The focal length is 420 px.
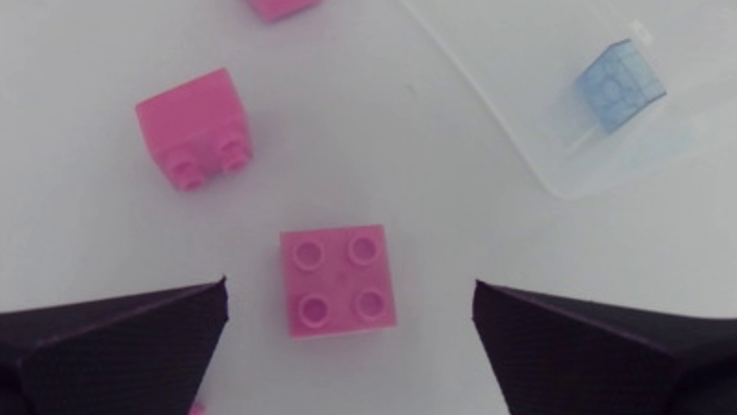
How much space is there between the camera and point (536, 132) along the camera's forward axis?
0.171 meters

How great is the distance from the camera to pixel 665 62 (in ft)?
0.695

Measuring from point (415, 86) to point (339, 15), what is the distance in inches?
1.85

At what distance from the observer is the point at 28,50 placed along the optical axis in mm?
140

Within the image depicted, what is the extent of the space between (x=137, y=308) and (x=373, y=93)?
0.404 feet

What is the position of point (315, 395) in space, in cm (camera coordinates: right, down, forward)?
(-1.7, 6.1, 12.7)

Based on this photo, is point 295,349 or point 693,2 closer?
point 295,349

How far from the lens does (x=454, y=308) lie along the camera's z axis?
14.4 centimetres

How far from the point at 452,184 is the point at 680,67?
0.206 metres

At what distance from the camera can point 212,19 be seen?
159 millimetres

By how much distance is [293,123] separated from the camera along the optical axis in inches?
6.00

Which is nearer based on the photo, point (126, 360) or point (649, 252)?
point (126, 360)

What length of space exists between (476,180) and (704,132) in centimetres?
18.1

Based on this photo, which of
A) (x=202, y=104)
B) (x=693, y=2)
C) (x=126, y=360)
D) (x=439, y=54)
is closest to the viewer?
(x=126, y=360)

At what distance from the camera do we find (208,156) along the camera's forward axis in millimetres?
125

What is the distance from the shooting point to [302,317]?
115 mm

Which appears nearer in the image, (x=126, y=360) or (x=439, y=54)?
(x=126, y=360)

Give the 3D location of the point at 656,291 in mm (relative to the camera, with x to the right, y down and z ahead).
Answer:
(135, 41, 162)

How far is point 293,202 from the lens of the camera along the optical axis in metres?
0.144

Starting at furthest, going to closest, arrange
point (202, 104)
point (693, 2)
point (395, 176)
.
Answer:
point (693, 2) > point (395, 176) > point (202, 104)

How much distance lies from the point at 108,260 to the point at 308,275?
7.3 cm

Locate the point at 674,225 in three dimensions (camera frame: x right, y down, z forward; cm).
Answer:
(15.7, 1.1, 17.5)
